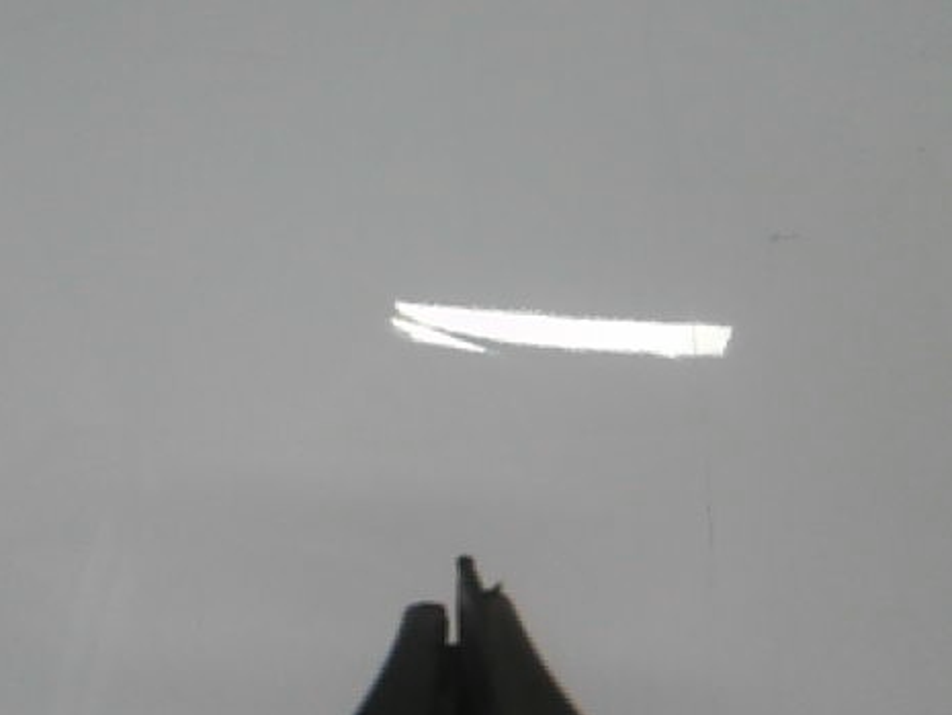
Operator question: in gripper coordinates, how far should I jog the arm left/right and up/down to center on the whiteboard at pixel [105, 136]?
left: 12.3 centimeters, then up: 3.3 centimeters

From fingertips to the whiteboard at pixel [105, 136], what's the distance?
29.2 centimeters

